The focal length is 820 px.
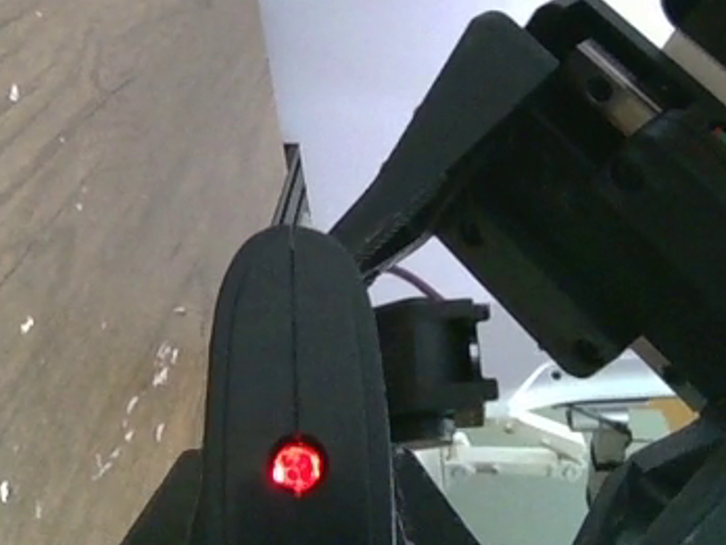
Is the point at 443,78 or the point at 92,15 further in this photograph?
the point at 92,15

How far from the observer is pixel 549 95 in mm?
178

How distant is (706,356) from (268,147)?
528mm

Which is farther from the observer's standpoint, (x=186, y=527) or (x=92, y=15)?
(x=92, y=15)

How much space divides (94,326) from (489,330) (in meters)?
0.270

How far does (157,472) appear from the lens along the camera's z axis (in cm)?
37.6

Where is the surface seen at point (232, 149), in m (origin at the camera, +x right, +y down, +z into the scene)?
(-0.090, -0.084, 0.551)

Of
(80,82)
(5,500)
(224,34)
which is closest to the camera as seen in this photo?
(5,500)

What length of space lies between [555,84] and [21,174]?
0.179 metres

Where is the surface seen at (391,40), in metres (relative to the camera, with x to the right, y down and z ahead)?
(0.025, -0.212, 0.738)

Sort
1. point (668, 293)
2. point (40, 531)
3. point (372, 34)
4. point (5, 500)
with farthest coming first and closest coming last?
point (372, 34) → point (40, 531) → point (5, 500) → point (668, 293)

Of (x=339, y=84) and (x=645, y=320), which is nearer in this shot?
(x=645, y=320)

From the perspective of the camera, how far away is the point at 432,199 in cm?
16.3

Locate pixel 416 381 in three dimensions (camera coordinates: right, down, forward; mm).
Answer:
(30, 63, 494)

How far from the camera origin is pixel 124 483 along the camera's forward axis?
1.103 feet

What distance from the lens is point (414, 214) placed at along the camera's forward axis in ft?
0.522

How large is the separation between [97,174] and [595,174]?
0.711ft

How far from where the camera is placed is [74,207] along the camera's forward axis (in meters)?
0.303

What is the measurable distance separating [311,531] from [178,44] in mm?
423

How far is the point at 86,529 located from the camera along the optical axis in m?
0.300

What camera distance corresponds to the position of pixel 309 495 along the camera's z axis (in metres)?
0.062

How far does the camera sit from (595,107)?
0.178m
